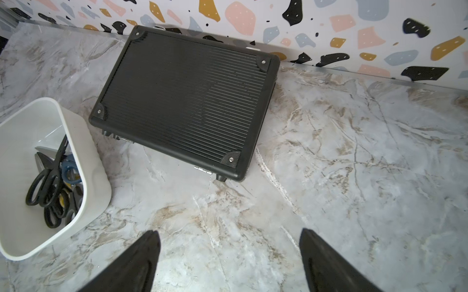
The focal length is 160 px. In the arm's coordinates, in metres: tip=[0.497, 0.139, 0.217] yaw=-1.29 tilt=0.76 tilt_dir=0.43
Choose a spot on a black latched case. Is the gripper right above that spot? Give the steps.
Black latched case: at (184, 98)
Spot straight below the gripper: (247, 211)
Gap right in the image: about -0.098 m
Gap up in the image: about 0.168 m
Image right, in the arm's axes = (cos(yaw), sin(yaw)) = (cos(-1.29), sin(-1.29)) = (0.277, -0.961)
Image up, in the arm's axes = (-sin(yaw), cos(yaw)) = (0.961, 0.277)
Move = gap right * image right + gap up * image up = -0.098 * (0.277, -0.961) + 0.168 * (0.961, 0.277) = (0.134, 0.141) m
Goal = tip + move = (0.497, 0.139) + (0.134, 0.141) = (0.631, 0.280) m
Length of the move = sqrt(0.134^2 + 0.141^2) = 0.195 m
Lined up (within 0.02 m)? 0.195 >= 0.02, so no
